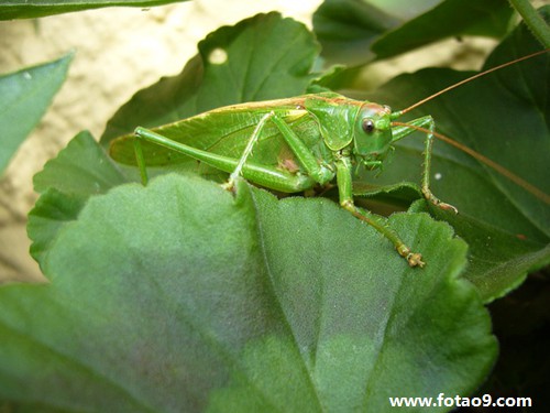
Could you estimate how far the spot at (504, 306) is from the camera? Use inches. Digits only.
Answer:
5.4
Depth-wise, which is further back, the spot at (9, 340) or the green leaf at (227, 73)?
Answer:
green leaf at (227, 73)
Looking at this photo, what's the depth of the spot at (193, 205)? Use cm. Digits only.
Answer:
10.4
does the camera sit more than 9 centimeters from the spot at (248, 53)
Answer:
yes
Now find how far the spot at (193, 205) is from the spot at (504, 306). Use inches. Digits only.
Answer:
2.3
